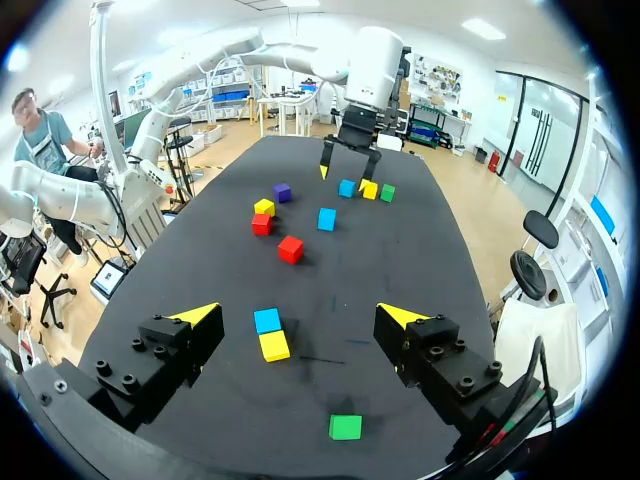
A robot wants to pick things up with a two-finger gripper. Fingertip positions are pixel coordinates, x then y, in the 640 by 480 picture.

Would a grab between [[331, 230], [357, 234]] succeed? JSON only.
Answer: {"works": false, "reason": "finger_hits_object"}

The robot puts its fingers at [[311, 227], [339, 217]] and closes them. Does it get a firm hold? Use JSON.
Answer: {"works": true}

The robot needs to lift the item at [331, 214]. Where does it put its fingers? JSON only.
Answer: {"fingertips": [[314, 221], [339, 224]]}

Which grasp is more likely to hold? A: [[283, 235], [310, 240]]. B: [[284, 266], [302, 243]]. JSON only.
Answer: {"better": "B", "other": "misses"}

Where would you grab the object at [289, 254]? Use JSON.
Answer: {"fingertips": [[277, 250], [305, 255]]}

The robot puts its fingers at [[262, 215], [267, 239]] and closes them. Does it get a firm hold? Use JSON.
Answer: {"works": false, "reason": "blocked"}

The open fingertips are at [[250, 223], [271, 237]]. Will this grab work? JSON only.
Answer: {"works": true}

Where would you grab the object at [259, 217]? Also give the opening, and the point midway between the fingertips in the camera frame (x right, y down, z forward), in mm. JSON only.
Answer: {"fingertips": [[250, 226], [276, 230]], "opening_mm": 53, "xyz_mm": [-83, -9, 400]}

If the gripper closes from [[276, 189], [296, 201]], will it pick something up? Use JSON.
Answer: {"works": true}

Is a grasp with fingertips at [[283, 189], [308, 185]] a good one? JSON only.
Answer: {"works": false, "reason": "misses"}

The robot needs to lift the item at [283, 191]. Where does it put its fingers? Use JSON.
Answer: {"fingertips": [[271, 199], [292, 193]]}

